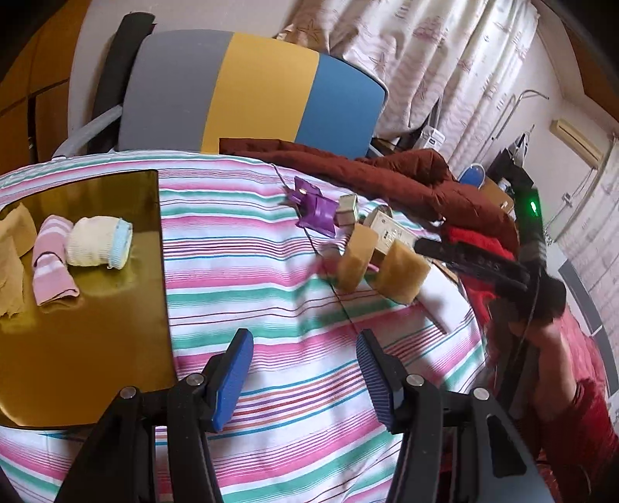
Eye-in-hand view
Question: the depth at the point at (x=468, y=144)? Use meters.
Answer: 1.234 m

Question: the depth at the point at (x=435, y=182)? Use meters.
Answer: 0.575 m

Question: the depth at the point at (x=396, y=304)? Use meters.
Answer: 0.299 m

